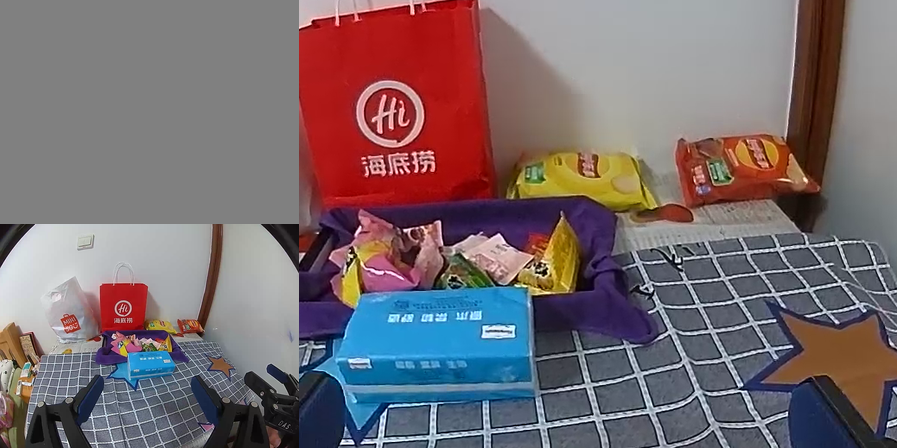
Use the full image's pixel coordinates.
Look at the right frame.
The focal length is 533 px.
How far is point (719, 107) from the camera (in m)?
0.755
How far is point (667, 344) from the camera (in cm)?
45.7
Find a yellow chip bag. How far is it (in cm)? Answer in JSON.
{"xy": [580, 177], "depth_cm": 68.9}
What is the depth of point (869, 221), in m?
0.648
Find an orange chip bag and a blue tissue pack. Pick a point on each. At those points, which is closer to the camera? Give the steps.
Orange chip bag: pixel (737, 168), depth: about 70.9 cm
Blue tissue pack: pixel (441, 343), depth: about 39.1 cm
Depths: 39.1 < 70.9
Closer to the camera: blue tissue pack
